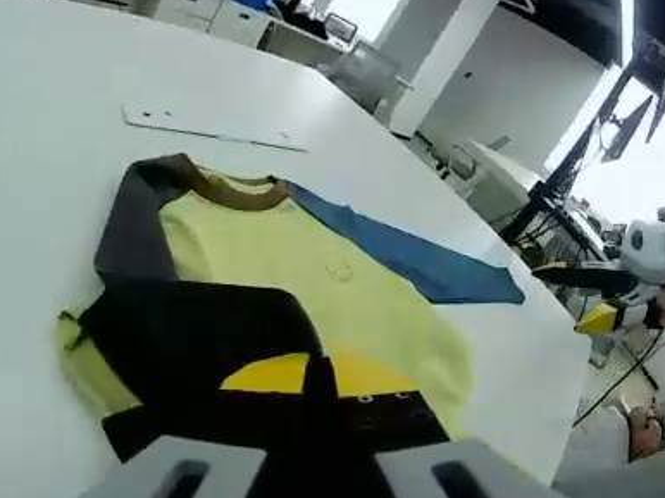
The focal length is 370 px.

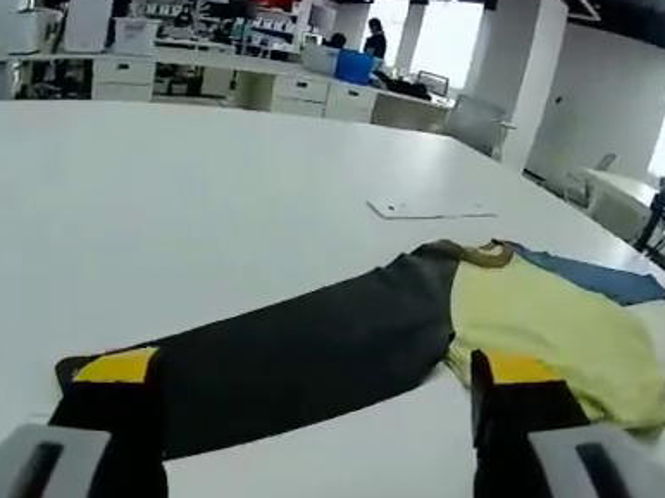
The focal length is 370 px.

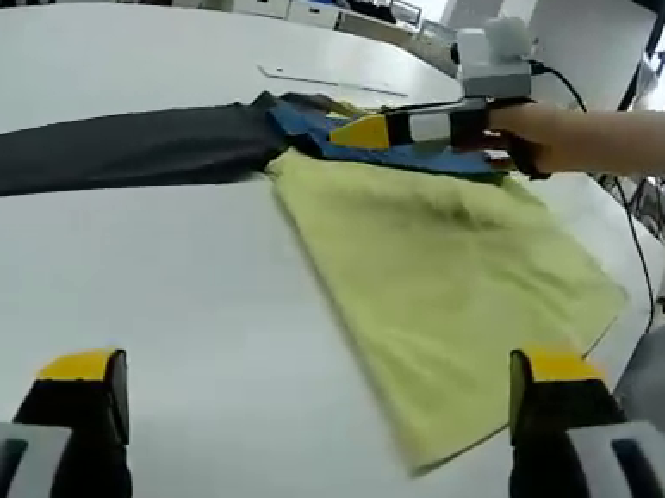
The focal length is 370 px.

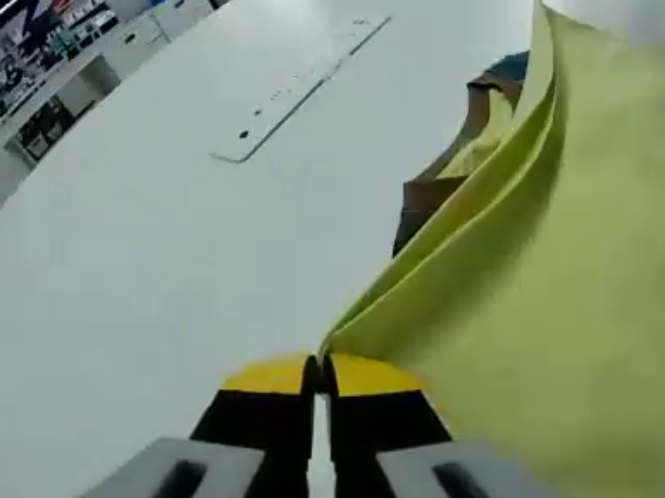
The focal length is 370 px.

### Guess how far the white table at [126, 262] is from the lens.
About 0.281 metres

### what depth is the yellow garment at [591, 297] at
About 0.136 metres

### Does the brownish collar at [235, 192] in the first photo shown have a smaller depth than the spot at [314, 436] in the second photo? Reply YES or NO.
NO

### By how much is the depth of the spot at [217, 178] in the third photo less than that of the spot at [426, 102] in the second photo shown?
2.490 metres

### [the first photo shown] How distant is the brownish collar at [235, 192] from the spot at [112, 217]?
About 0.143 metres

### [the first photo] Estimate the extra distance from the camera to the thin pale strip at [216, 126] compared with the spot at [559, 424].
About 0.105 metres

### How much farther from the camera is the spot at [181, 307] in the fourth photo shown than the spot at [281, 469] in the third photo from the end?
0.047 metres

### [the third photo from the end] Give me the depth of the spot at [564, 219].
About 0.766 metres

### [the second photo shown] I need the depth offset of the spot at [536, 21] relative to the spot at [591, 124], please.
About -0.604 metres

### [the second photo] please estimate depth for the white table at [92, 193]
About 0.378 metres

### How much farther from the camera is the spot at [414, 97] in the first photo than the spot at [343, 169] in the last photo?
3.943 metres

